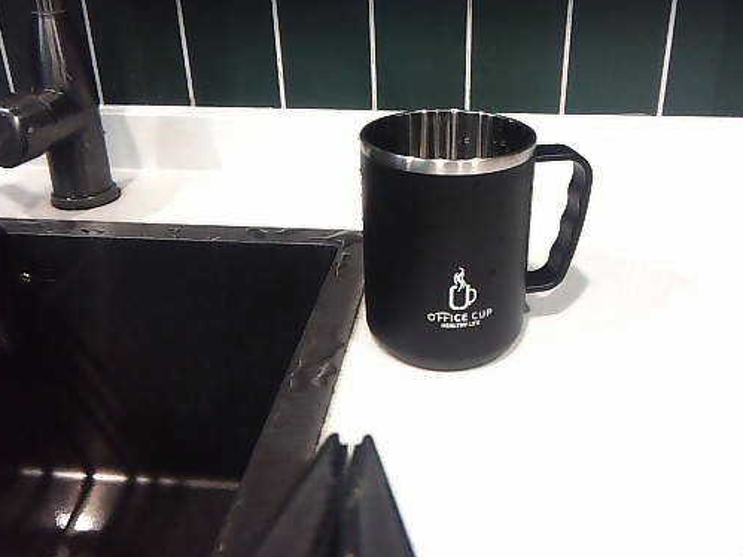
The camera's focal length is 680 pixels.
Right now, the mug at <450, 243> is 21 centimetres from the gripper tips.
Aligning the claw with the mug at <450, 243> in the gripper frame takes 2 centimetres to the right and 9 centimetres down.
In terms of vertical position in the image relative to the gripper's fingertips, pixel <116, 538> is further down.
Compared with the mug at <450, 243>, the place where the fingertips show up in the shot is lower.
